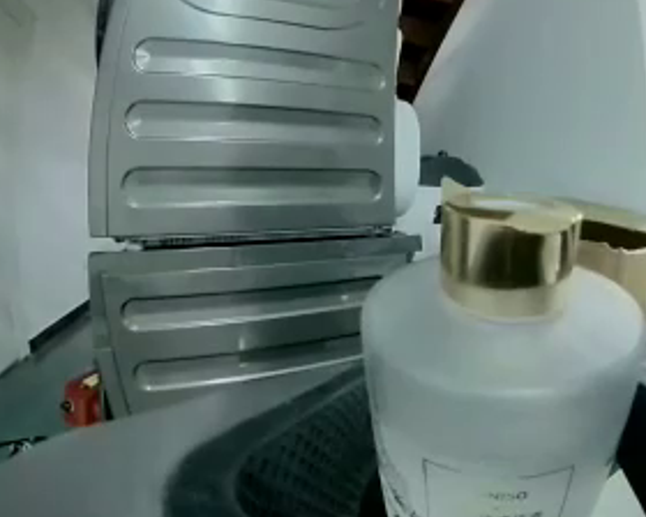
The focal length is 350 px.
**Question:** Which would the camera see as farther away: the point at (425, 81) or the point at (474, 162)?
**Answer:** The point at (425, 81).

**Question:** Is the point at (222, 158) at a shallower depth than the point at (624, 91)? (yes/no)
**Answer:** Yes.

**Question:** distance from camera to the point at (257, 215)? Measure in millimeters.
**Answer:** 544 mm.

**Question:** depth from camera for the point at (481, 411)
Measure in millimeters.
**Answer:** 62 mm.

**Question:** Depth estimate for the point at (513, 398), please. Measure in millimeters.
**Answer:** 59 mm.

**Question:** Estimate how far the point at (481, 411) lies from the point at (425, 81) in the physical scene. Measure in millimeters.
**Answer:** 2219 mm.

